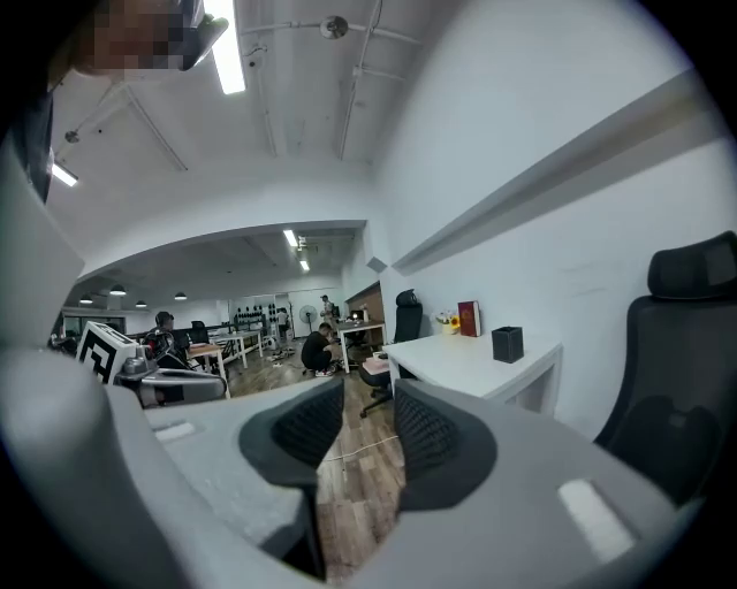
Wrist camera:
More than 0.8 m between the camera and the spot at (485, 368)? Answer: no
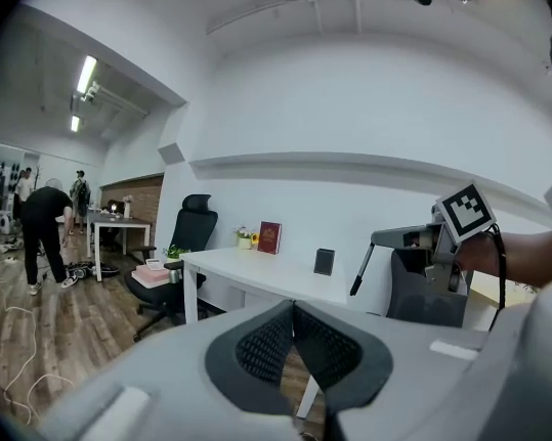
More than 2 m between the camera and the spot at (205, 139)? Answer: no
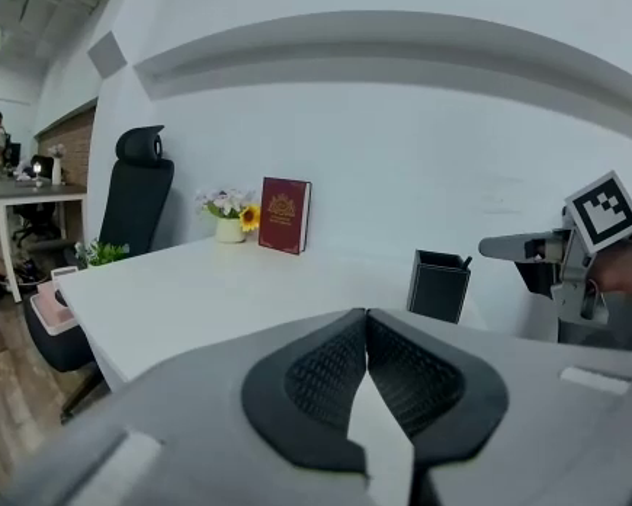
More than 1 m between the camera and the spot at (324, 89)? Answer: no
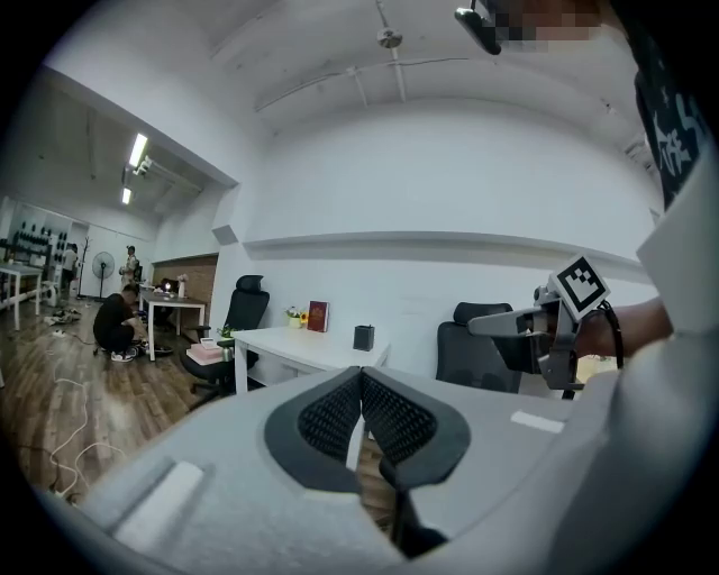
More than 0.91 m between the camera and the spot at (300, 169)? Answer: yes
